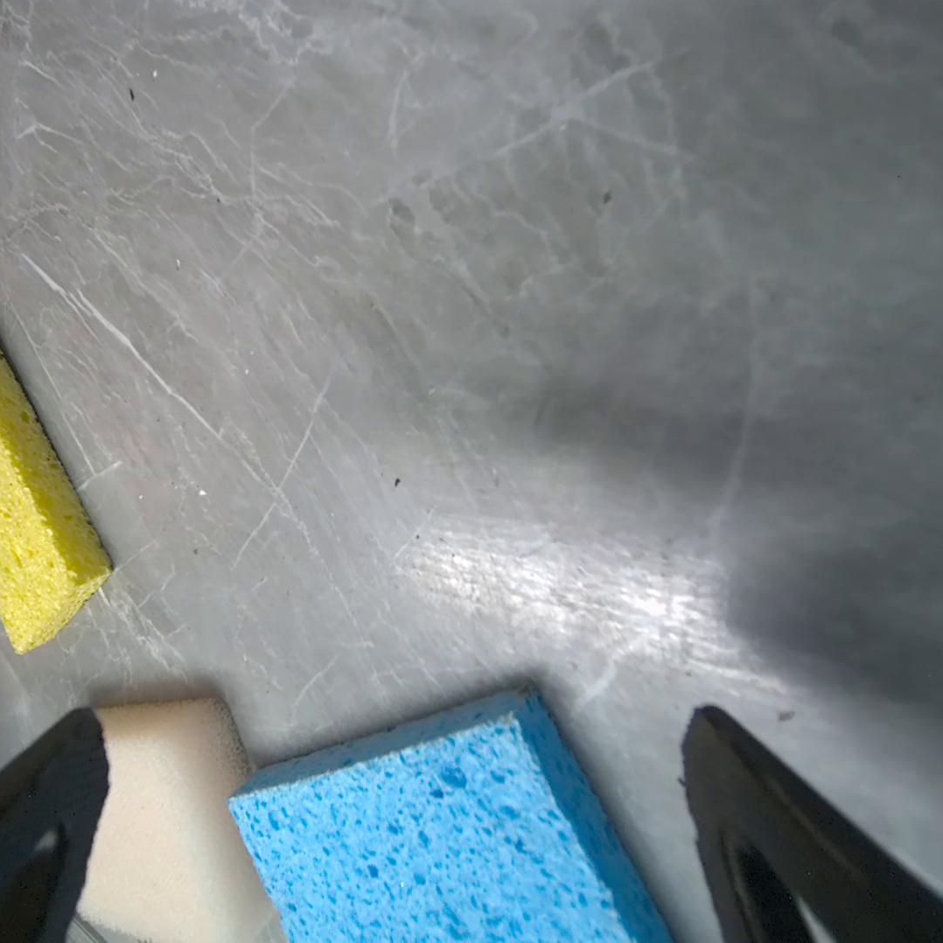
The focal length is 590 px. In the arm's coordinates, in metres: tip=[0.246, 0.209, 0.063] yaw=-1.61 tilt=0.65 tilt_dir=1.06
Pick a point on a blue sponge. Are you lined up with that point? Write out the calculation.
Blue sponge: pixel (443, 827)
Going straight down, the gripper lands at: (524, 600)
Offset right in the picture ≈ -0.013 m
Offset up in the picture ≈ -0.055 m
Picture right, in the arm's axes = (cos(yaw), sin(yaw)) = (cos(-1.61), sin(-1.61)) = (-0.039, -0.999)
Picture up, in the arm's axes = (-sin(yaw), cos(yaw)) = (0.999, -0.039)
Move = offset right · picture right + offset up · picture up = -0.013 · (-0.039, -0.999) + (-0.055) · (0.999, -0.039) = (-0.054, 0.015) m
Goal = tip + move = (0.246, 0.209) + (-0.054, 0.015) = (0.192, 0.224) m
Length of the move = √((-0.054)² + 0.015²) = 0.056 m
Lined up (within 0.02 m)? 0.056 ≥ 0.02, so no
